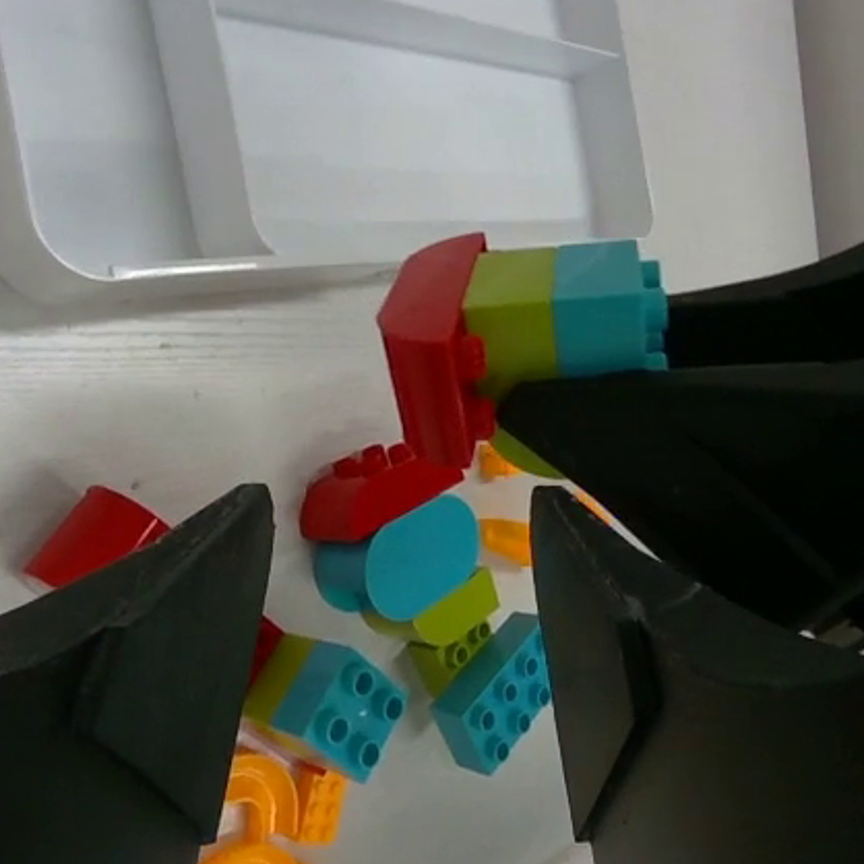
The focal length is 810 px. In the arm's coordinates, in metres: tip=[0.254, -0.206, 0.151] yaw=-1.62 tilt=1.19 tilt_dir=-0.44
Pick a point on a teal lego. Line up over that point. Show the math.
Teal lego: at (495, 697)
Going straight down, the gripper lands at: (142, 516)
Offset right in the picture ≈ 0.150 m
Offset up in the picture ≈ -0.072 m
Picture right, in the arm's axes = (cos(yaw), sin(yaw)) = (cos(-1.62), sin(-1.62)) = (-0.049, -0.999)
Picture up, in the arm's axes = (-sin(yaw), cos(yaw)) = (0.999, -0.049)
Move = offset right × picture right + offset up × picture up = 0.150 × (-0.049, -0.999) + (-0.072) × (0.999, -0.049) = (-0.079, -0.146) m
New position = tip + move = (0.254, -0.206) + (-0.079, -0.146) = (0.175, -0.352) m
Distance to move = √((-0.079)² + (-0.146)²) = 0.166 m
Already lined up (within 0.02 m)? 0.166 ≥ 0.02, so no
